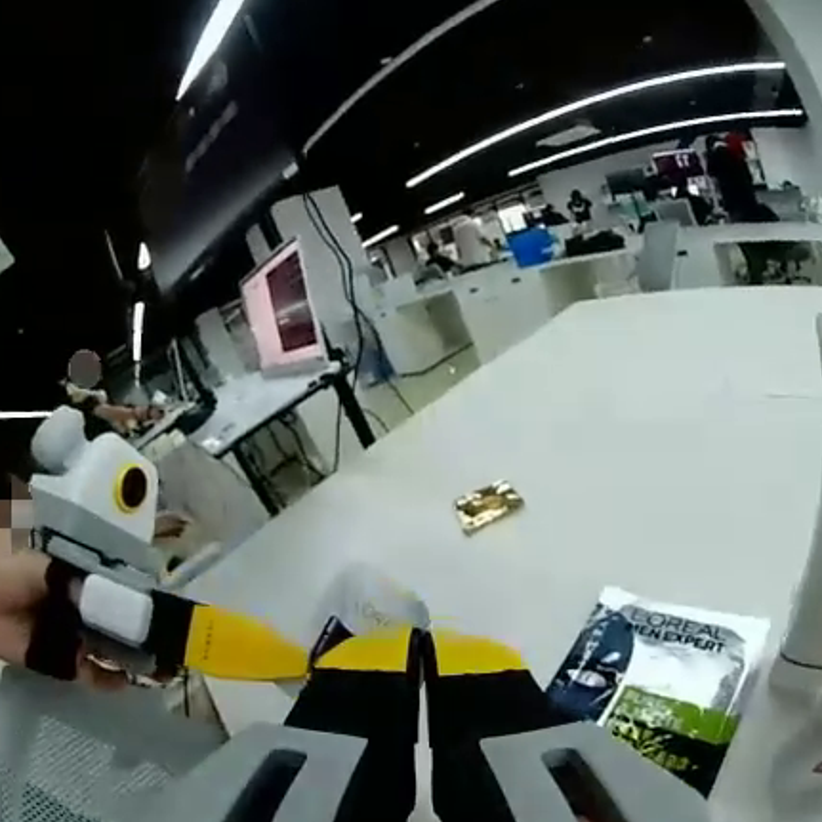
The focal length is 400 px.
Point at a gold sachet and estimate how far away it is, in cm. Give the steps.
Pixel: (487, 504)
Endpoints: (458, 519), (516, 490)
Apparent size = √((516 − 458)² + (519 − 490)²) = 65 px
Actual size ≈ 6.4 cm
Depth = focal length × actual size / apparent size = 400 × 6.4 / 65 = 39.4 cm
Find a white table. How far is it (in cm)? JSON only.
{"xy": [658, 414], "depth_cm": 40.6}
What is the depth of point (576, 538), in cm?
30.3
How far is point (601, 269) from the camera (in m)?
2.21
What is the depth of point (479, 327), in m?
2.92
